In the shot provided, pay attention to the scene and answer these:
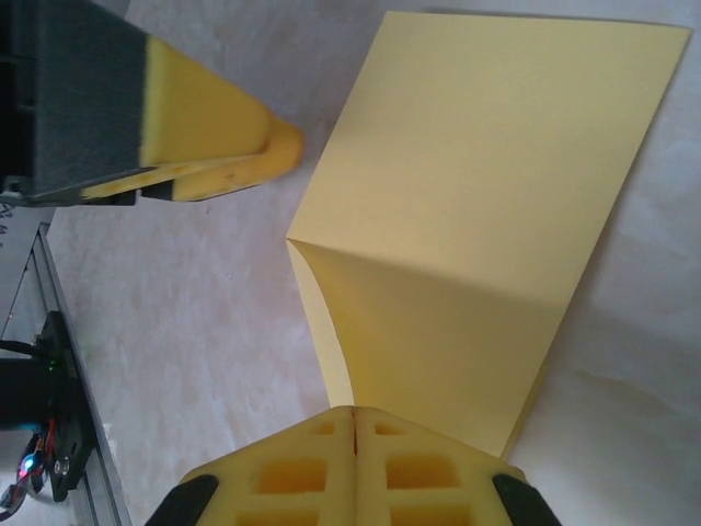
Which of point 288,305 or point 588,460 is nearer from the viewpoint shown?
point 588,460

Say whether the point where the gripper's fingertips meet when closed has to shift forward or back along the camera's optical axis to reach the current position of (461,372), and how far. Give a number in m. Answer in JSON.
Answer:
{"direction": "forward", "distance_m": 0.042}

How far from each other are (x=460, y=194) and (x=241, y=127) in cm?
7.4

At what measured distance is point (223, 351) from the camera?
24.0cm

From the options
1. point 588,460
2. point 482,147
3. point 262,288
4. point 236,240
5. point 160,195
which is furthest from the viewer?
point 236,240

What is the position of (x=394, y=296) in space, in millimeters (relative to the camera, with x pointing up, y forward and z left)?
(-10, 152, -15)

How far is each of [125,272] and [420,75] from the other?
0.990ft

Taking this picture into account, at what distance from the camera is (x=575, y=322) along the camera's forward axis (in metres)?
0.123

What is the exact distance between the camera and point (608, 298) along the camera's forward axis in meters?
0.118

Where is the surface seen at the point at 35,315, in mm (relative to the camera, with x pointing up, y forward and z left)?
(-59, 529, 391)

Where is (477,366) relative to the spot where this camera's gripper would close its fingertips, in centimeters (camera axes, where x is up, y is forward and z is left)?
(0.5, 3.9, -3.8)

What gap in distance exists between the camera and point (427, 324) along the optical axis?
14.3 cm

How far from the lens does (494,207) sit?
0.453 feet

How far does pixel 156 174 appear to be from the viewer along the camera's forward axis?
0.429 ft

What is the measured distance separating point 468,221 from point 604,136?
0.046 meters

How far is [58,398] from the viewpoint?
0.380 meters

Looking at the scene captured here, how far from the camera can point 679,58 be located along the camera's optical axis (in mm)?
117

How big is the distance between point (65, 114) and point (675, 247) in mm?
167

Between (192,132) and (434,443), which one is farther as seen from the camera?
(192,132)

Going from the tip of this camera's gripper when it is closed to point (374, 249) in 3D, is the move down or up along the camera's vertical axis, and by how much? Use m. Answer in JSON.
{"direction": "up", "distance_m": 0.042}

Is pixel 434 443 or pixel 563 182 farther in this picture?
pixel 563 182

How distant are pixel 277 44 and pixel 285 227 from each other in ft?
0.404

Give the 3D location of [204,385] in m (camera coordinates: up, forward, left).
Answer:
(-0.068, 0.247, 0.084)

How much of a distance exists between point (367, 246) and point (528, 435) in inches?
3.24

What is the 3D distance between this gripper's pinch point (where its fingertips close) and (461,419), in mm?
53

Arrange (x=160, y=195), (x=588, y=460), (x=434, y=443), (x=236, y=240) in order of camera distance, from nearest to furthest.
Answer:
(x=434, y=443) < (x=588, y=460) < (x=160, y=195) < (x=236, y=240)

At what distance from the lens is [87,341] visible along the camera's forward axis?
1.285 feet
